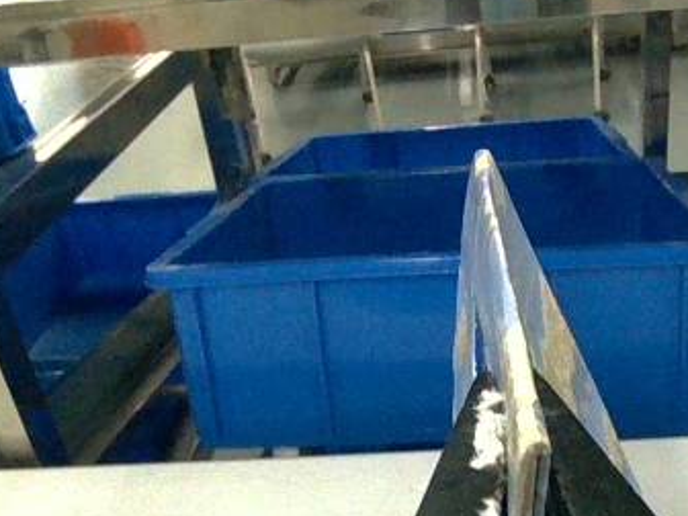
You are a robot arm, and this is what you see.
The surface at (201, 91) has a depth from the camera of 52.6 inches.
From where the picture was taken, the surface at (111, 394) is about 35.9 inches away.
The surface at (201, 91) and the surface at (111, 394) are 23.3 inches apart.
